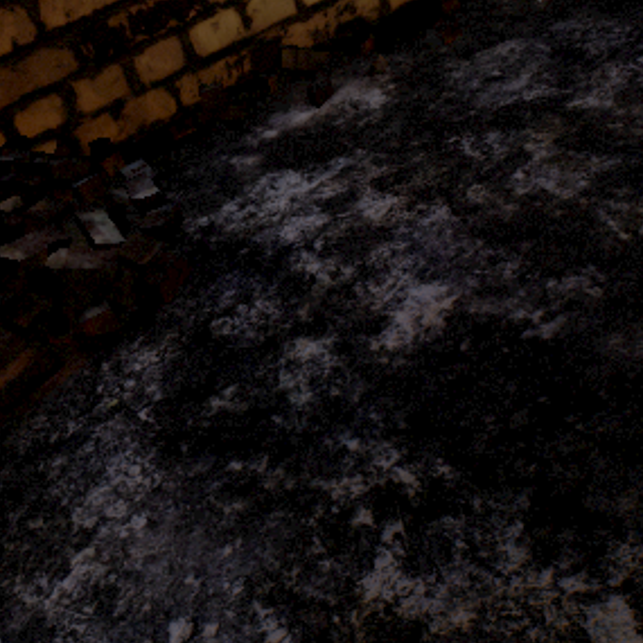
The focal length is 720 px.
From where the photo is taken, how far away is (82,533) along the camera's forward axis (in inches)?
94.0

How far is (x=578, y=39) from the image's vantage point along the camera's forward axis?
14.5 ft

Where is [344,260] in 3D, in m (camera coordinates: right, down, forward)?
(0.09, -0.24, 3.31)

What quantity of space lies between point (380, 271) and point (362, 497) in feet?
3.95

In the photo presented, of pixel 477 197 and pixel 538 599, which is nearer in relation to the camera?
pixel 538 599

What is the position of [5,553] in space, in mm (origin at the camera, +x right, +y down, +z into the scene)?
(-1130, 833, 2396)

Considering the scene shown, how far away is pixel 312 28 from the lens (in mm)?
5424

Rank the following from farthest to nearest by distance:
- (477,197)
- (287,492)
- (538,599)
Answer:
(477,197)
(287,492)
(538,599)

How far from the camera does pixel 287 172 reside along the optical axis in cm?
413

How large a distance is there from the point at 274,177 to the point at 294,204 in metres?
0.38

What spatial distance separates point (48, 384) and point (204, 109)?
8.20 feet

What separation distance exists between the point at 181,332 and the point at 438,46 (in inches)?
109

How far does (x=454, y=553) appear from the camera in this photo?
200cm

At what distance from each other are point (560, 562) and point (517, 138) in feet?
7.80

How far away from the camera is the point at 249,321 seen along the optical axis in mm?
3127

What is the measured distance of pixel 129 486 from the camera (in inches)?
99.0

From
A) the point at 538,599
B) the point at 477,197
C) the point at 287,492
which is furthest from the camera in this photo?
the point at 477,197

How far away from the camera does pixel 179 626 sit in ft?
6.58

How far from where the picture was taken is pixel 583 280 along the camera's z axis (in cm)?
279

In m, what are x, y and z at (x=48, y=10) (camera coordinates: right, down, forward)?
(-1.68, -1.84, 4.60)

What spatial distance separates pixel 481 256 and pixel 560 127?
1024mm

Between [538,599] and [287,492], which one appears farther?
[287,492]

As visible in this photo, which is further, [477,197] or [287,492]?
[477,197]
